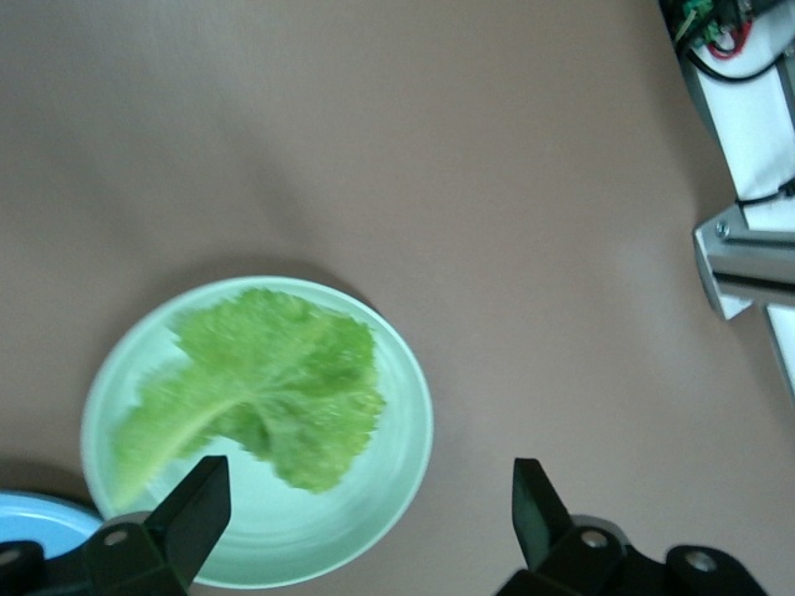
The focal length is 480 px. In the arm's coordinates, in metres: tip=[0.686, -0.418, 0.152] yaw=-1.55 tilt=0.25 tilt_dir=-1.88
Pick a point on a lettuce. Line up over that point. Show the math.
Lettuce: pixel (267, 391)
Spot straight below the gripper: (332, 370)
Offset right in the picture: about -0.039 m
Offset up in the picture: about -0.008 m
Picture right, in the arm's axes = (cos(yaw), sin(yaw)) = (cos(-1.55), sin(-1.55)) = (0.021, -1.000)
Picture up, in the arm's axes = (-sin(yaw), cos(yaw)) = (1.000, 0.021)
Move = offset right * picture right + offset up * picture up = -0.039 * (0.021, -1.000) + (-0.008) * (1.000, 0.021) = (-0.009, 0.039) m
Target = tip + move = (0.686, -0.418) + (-0.009, 0.039) = (0.677, -0.379) m
Length of the move = sqrt((-0.009)^2 + 0.039^2) = 0.040 m
Lined up already (within 0.02 m)? 0.040 >= 0.02, so no
